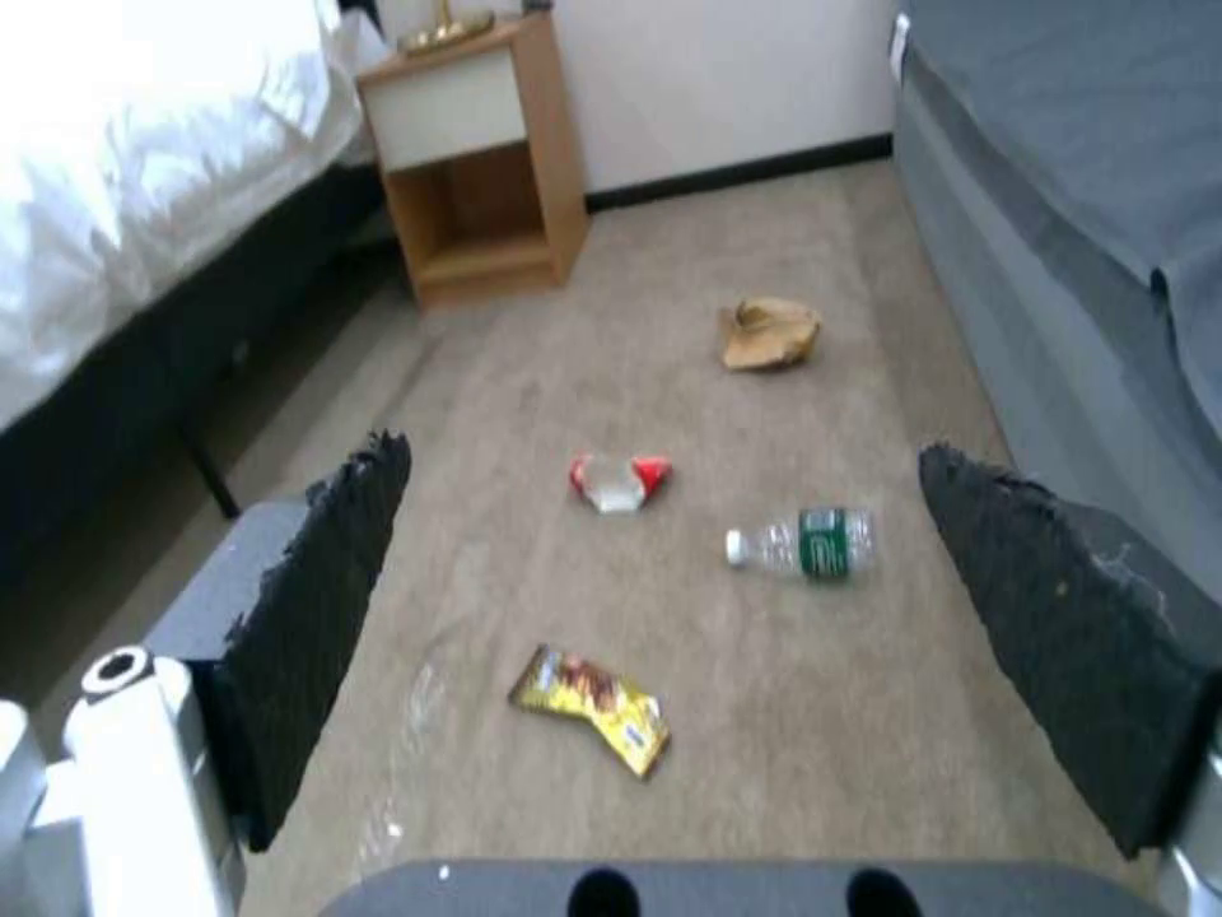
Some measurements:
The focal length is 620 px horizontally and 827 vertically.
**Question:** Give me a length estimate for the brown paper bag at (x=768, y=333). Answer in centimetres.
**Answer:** 17.1 centimetres

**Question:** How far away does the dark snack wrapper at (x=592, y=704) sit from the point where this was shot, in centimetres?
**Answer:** 69.7 centimetres

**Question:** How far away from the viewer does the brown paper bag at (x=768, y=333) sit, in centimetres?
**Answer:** 108.6 centimetres

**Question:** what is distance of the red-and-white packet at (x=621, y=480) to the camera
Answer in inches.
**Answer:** 36.5 inches

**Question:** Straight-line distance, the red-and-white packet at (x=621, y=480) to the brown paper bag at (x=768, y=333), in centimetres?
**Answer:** 36.1 centimetres

